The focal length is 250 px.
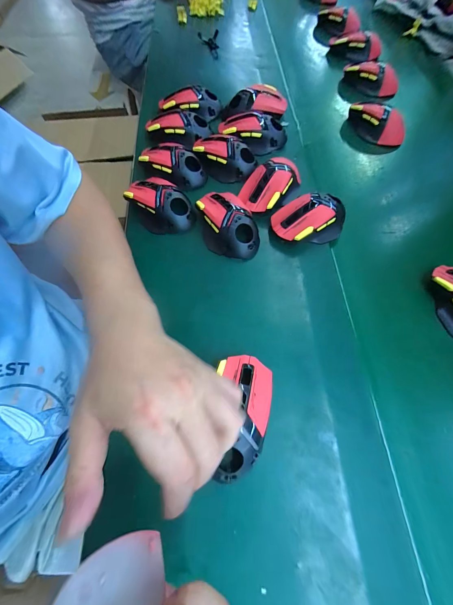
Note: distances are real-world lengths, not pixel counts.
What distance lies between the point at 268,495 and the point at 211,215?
326 mm

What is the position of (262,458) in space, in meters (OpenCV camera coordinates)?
(0.037, 0.157, 0.256)

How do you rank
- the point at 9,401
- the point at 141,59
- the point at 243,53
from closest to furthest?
the point at 9,401, the point at 243,53, the point at 141,59

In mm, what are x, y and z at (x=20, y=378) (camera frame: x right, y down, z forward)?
(-220, 80, 270)

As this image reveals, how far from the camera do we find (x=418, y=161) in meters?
0.767

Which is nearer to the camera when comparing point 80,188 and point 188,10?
point 80,188

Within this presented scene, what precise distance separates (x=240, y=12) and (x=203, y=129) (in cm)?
54.2

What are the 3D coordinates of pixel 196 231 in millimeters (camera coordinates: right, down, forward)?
(-43, -103, 366)

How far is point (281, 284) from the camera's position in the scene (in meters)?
0.338

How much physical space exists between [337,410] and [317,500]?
0.087 m

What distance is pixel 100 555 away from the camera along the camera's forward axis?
139mm

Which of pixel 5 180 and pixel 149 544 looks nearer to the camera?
pixel 149 544

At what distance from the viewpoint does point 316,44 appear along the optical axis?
0.652 meters

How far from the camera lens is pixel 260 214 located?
1.222 ft

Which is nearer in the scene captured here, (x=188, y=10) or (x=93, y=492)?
(x=93, y=492)

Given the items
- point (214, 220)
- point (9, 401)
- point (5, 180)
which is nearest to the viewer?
point (5, 180)

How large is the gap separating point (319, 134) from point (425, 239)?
2.153 ft

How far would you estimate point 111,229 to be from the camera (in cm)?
27.6

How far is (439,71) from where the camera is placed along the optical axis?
602mm

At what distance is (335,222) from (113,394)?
0.344 metres

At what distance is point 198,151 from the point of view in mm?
409

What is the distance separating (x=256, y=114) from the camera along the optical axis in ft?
1.420

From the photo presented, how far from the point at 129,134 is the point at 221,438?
25.64 inches
